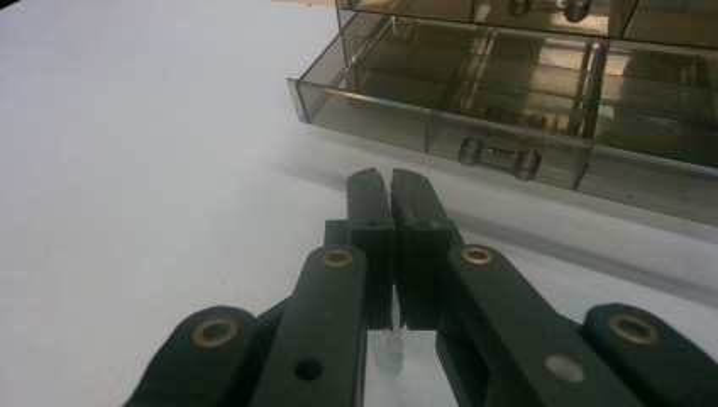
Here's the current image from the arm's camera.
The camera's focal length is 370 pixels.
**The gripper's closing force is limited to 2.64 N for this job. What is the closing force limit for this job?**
The closing force is limited to 2.64 N.

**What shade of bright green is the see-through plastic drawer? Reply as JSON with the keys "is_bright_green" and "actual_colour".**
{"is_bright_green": false, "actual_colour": "smoky brownish-grey"}

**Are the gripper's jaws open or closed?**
Almost fully closed

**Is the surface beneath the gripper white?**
Yes, the surface beneath the gripper is white.

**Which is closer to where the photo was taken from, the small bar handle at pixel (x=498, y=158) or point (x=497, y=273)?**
Point (x=497, y=273), I think.

